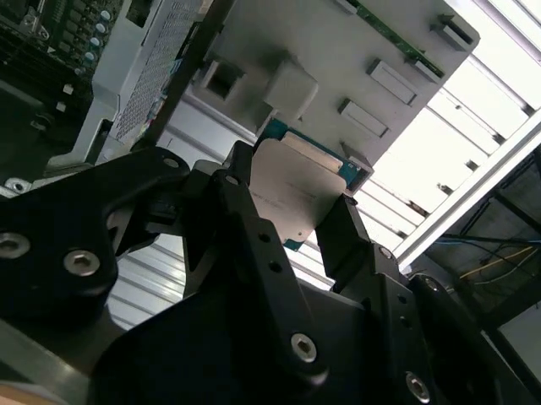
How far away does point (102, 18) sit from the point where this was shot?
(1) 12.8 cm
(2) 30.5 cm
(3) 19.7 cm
2
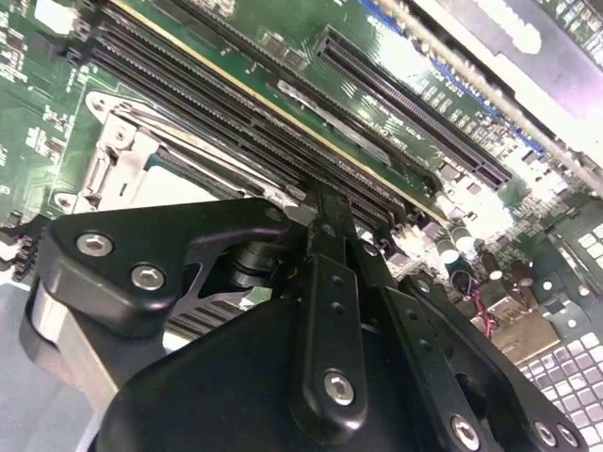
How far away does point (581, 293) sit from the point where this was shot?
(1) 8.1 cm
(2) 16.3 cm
2
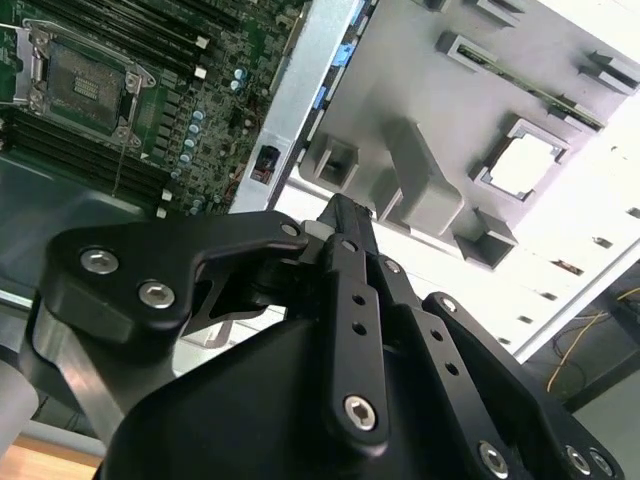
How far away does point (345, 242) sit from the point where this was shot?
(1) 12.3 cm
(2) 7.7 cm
1
